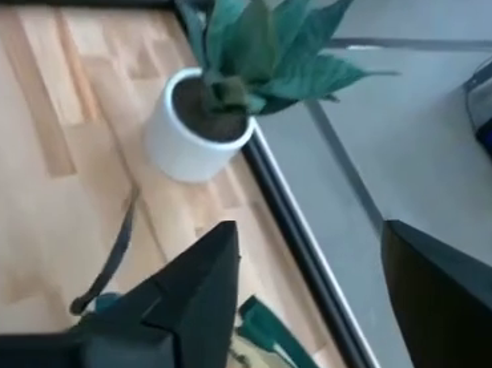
<question>Does the plant seen at column 258, row 45 lie on the left-hand or right-hand side of the gripper?</question>
<answer>left</answer>
<question>Please estimate how far the plant seen at column 258, row 45 lies ahead of the gripper tips along its pointing axis. Report lengths in cm.</question>
<answer>around 23.9 cm</answer>
